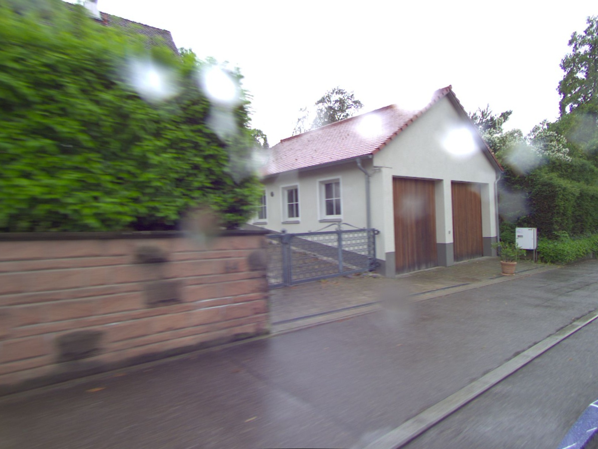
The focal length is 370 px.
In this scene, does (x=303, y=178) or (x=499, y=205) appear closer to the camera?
(x=303, y=178)

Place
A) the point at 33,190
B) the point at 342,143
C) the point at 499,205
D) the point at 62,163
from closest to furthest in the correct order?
the point at 33,190 < the point at 62,163 < the point at 342,143 < the point at 499,205

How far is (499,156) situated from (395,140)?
7.51 metres

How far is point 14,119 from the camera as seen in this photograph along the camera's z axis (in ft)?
11.2

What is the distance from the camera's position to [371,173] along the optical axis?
9829 mm

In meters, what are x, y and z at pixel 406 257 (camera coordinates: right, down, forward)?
(3.23, 0.97, 11.11)

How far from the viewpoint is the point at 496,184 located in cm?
1450

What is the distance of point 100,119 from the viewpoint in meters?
3.77

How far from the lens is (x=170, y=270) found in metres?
4.10

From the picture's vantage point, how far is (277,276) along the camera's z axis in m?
7.88

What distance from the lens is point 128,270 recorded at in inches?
150

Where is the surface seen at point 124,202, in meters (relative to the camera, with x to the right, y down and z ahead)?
(-1.83, -0.23, 3.92)

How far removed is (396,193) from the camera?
10870 mm

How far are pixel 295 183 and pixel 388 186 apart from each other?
364 centimetres

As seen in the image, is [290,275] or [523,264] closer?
[290,275]

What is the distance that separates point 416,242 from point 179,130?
885 cm

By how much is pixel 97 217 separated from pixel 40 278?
28.4 inches

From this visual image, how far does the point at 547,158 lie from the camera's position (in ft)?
53.0

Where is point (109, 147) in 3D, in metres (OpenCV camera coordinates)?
(-1.97, -0.77, 3.88)

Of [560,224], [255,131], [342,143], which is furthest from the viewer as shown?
[560,224]

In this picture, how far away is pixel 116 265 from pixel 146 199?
2.43ft

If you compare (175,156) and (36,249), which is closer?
(36,249)

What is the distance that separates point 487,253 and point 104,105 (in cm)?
1432
